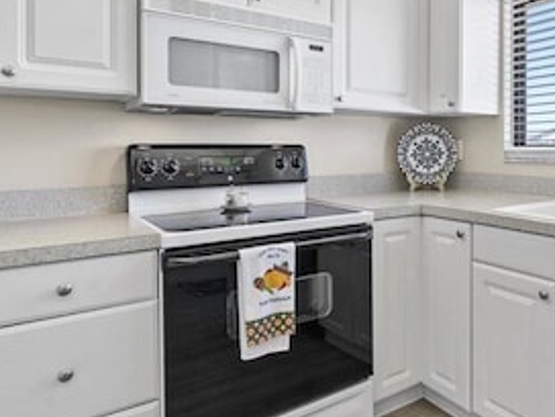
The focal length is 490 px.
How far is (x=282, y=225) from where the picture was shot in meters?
1.79

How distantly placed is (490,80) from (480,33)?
259 millimetres

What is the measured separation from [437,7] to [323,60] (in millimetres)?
808

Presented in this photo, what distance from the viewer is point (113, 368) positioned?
5.53 feet

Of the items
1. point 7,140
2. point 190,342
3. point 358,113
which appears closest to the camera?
point 190,342

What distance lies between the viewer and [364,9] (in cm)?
228

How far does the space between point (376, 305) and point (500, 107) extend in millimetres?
1281

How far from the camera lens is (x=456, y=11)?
2.27m

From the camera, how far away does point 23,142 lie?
210 cm

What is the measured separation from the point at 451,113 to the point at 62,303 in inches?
72.6

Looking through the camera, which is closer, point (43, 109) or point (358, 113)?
point (43, 109)

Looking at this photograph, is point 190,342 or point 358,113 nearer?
point 190,342

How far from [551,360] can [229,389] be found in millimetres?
1084

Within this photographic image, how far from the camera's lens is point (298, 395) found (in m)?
1.90

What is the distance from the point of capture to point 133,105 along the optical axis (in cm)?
207

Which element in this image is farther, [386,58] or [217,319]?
[386,58]

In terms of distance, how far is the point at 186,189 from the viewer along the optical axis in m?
2.25

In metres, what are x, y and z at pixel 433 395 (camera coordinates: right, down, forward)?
(0.75, 0.86, 2.27)

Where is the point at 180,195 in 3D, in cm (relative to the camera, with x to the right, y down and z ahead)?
(-36, -8, 225)

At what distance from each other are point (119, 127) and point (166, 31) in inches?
19.8

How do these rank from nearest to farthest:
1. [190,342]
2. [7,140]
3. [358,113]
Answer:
[190,342] → [7,140] → [358,113]

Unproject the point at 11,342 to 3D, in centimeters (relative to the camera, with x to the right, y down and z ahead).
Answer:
(-65, 33, 158)

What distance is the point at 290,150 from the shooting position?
7.89ft
